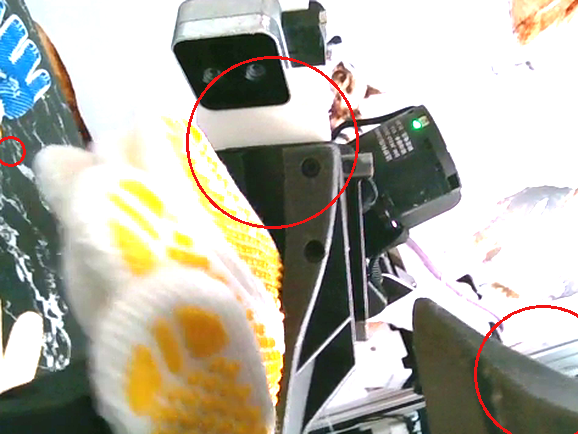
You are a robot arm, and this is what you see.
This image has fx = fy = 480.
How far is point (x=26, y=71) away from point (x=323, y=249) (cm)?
56.0
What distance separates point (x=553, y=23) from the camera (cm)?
74.1
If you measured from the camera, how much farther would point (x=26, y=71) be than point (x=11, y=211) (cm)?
11.1
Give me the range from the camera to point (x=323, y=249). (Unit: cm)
18.2
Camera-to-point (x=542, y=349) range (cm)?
81.1
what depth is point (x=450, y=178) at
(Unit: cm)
27.2
